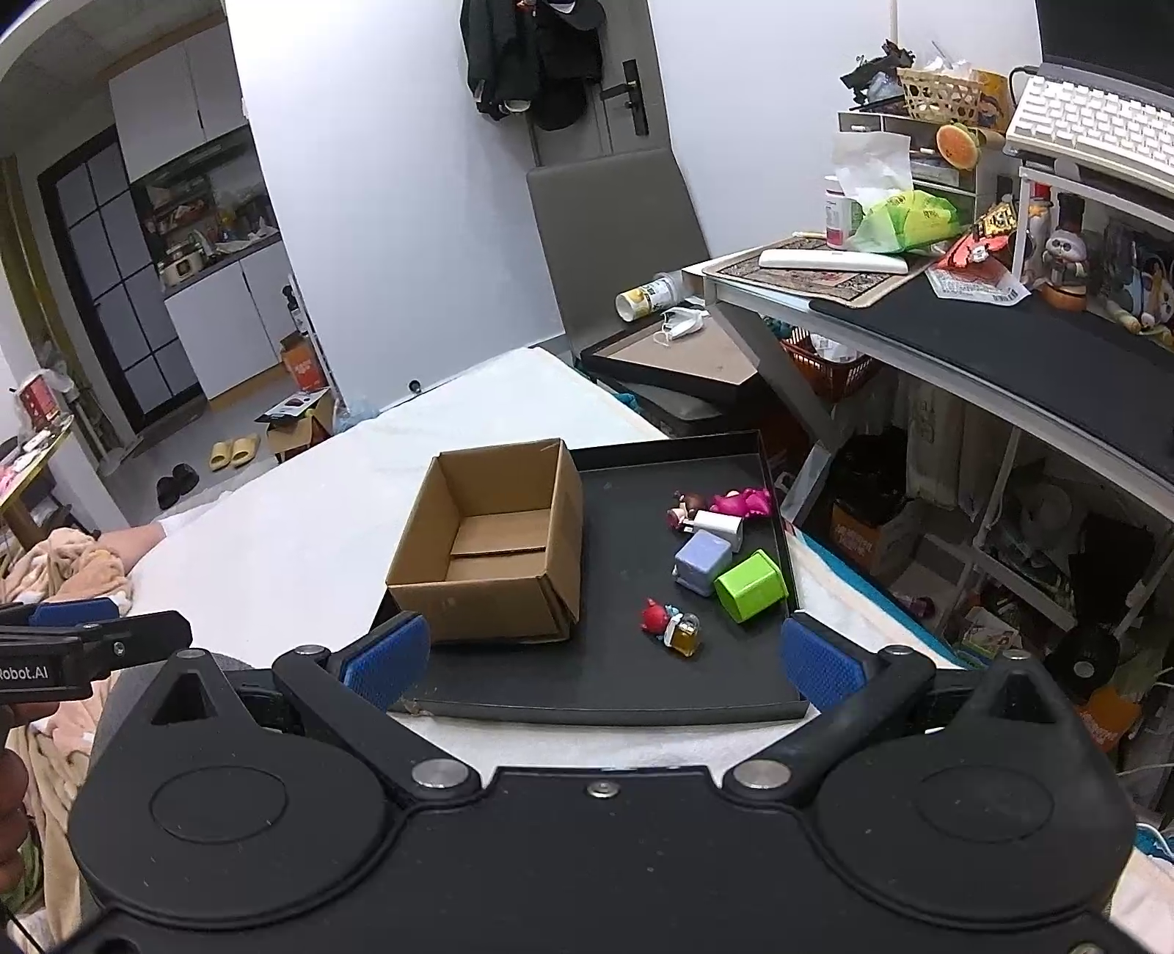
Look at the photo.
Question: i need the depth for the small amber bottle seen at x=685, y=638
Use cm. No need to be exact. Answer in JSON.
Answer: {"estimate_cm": 47}

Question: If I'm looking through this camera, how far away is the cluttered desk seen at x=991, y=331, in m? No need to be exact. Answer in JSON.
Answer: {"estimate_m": 0.39}

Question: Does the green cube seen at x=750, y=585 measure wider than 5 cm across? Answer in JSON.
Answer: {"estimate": true}

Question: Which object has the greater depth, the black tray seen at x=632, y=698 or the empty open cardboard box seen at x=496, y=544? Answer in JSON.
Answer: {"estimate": "empty open cardboard box"}

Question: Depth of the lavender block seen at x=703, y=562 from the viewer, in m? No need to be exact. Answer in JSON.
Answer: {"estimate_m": 0.50}

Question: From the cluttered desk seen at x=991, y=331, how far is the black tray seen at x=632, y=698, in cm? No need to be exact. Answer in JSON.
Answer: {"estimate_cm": 47}

